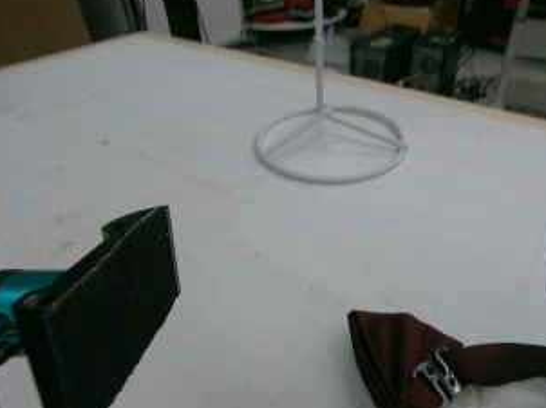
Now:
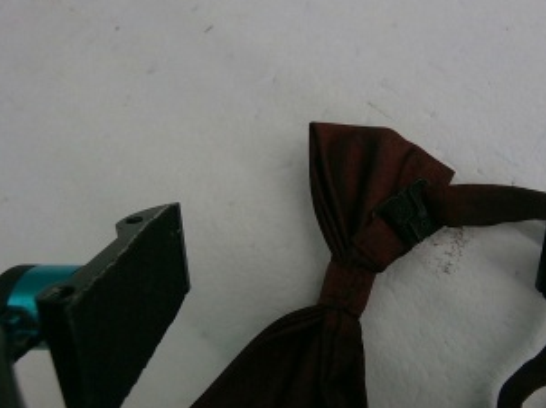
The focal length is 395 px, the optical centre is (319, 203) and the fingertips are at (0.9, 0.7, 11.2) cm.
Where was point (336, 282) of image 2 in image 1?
out of view
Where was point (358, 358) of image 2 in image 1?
out of view
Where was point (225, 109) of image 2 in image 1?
[273, 311]
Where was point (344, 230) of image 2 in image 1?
[391, 389]
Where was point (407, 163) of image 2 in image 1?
[426, 338]
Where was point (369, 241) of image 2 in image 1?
[415, 396]
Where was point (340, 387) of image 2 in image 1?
out of view
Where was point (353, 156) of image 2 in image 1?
[384, 335]
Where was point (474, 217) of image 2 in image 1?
[490, 373]
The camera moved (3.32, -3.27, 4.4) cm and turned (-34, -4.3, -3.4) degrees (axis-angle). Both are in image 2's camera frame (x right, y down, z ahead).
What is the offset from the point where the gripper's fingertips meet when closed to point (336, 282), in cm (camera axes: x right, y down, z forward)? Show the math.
In image 1: out of view, so can't triangulate
Depth ≈ 13.7 cm
Right of the camera = (x - centre x) · depth / focal length = (336 - 319) · 13.7 / 395 = 0.6 cm
Down from the camera = (y - centre y) · depth / focal length = (282 - 203) · 13.7 / 395 = 2.7 cm
Offset = (right, down, depth) - fingertips = (0.6, 2.7, 13.7) - (0.9, 0.7, 11.2) = (-0.3, 2.0, 2.5) cm
Between the fingers? no
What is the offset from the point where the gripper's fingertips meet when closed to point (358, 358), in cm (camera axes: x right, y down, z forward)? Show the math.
In image 1: out of view, so can't triangulate
Depth ≈ 13.0 cm
Right of the camera = (x - centre x) · depth / focal length = (358 - 319) · 13.0 / 395 = 1.3 cm
Down from the camera = (y - centre y) · depth / focal length = (358 - 203) · 13.0 / 395 = 5.1 cm
Offset = (right, down, depth) - fingertips = (1.3, 5.1, 13.0) - (0.9, 0.7, 11.2) = (0.4, 4.4, 1.8) cm
Between the fingers? no
